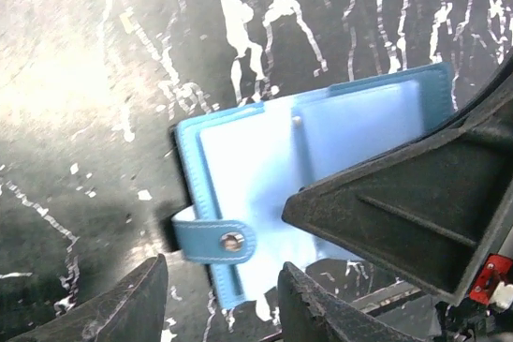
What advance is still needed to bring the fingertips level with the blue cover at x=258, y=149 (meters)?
0.086 m.

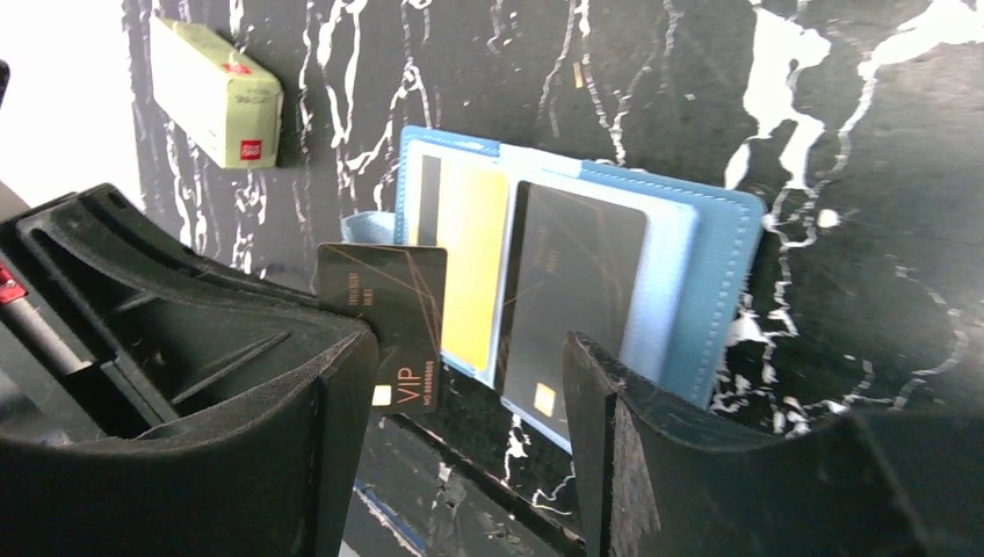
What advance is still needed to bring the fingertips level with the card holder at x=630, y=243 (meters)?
0.027 m.

